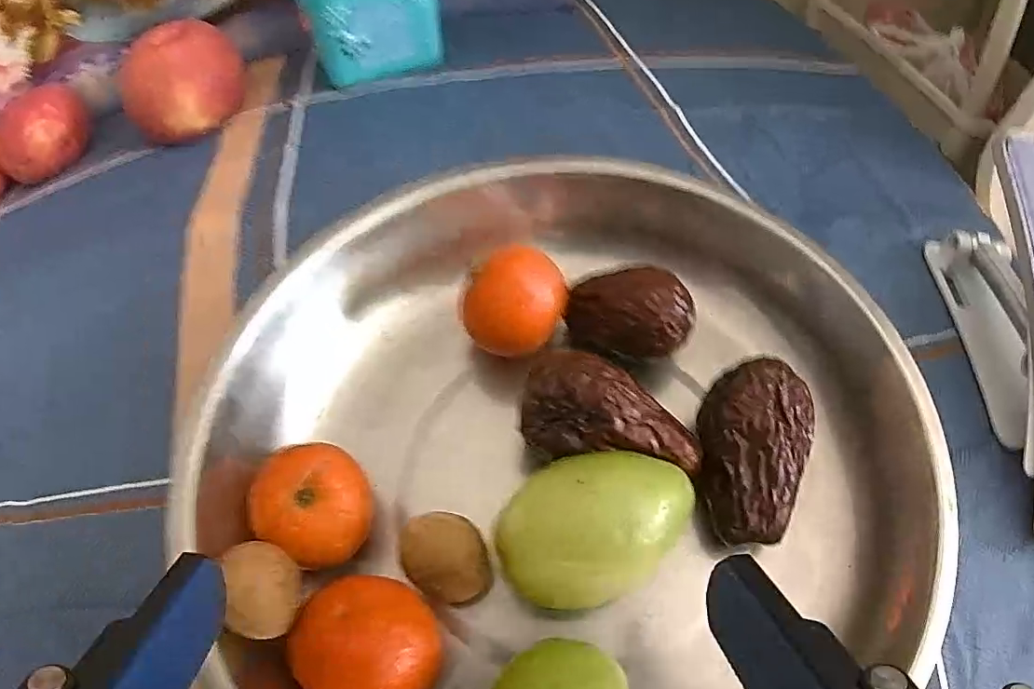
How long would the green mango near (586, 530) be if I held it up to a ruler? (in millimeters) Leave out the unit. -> 53
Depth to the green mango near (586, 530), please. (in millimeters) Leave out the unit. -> 132
